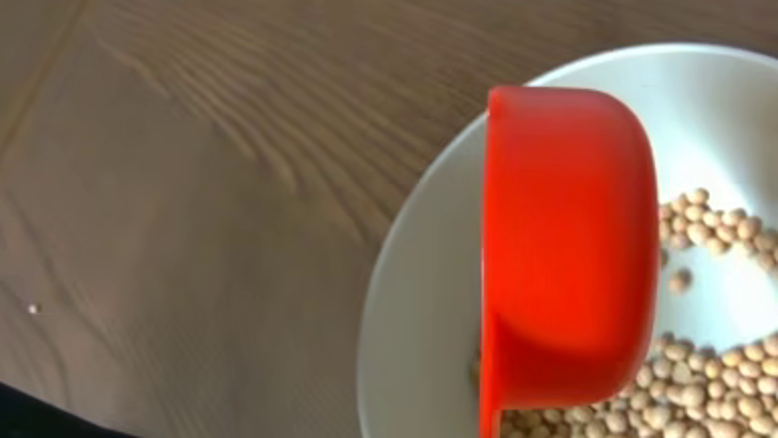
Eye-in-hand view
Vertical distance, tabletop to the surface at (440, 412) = 7.6 cm.
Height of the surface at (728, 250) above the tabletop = 4.4 cm.
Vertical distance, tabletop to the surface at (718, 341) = 4.3 cm.
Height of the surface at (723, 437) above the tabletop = 5.0 cm.
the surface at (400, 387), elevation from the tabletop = 9.2 cm.
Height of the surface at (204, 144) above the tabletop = 0.0 cm.
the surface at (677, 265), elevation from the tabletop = 4.3 cm.
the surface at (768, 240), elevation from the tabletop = 4.6 cm.
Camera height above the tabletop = 26.5 cm.
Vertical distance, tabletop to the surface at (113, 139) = 0.0 cm.
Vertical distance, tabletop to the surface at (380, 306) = 10.2 cm.
